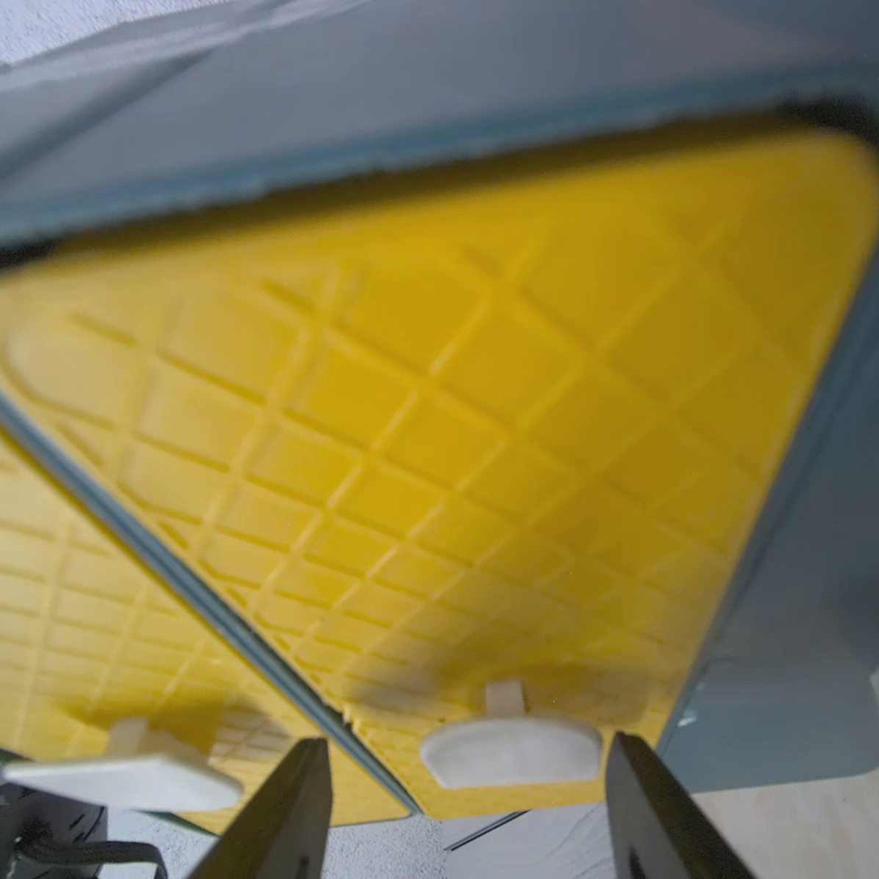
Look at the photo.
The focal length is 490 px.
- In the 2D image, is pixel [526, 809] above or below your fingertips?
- Pixel [526, 809] appears below the fingertips in the 2D image.
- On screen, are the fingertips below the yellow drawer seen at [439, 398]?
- Yes.
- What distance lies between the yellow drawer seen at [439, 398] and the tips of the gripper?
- 7.3 cm from the fingertips.
